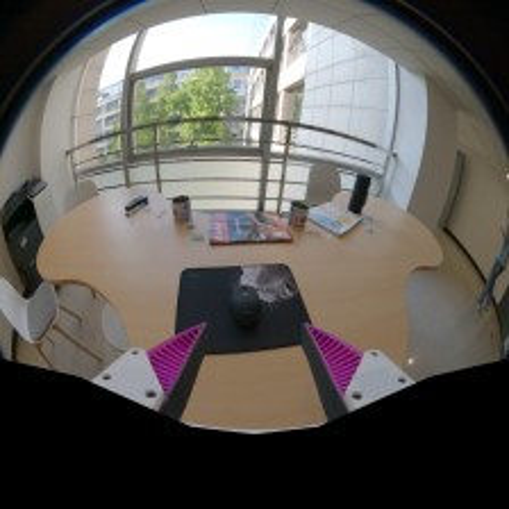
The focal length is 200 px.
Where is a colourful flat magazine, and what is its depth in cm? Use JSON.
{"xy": [248, 226], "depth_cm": 71.3}
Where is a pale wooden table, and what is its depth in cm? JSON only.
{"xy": [137, 269], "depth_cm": 50.1}
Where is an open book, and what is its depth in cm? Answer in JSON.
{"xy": [337, 221], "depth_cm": 79.5}
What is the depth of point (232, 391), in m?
0.289
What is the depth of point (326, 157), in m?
1.906
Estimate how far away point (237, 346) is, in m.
0.362
